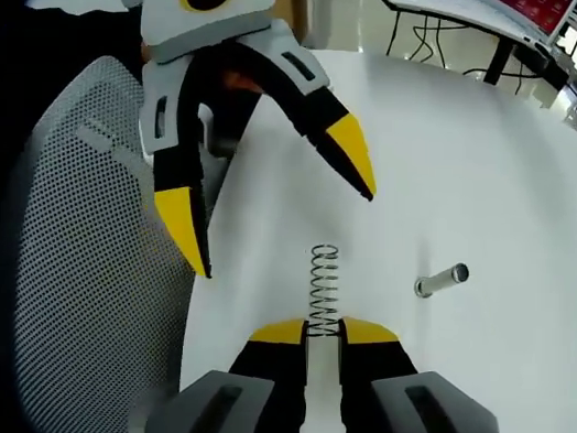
Query: how far away is the surface at (326,67) from the camera in this shot
(in inches)
Result: Around 12.0 inches
Query: For this image, determine the depth of the surface at (127,284). (in inches)
Result: Around 6.1 inches
Query: camera to the surface at (401,143) distance pls
(in inches)
Result: Around 8.6 inches
Query: Camera distance of the surface at (414,259), in inches?
Result: Around 6.5 inches
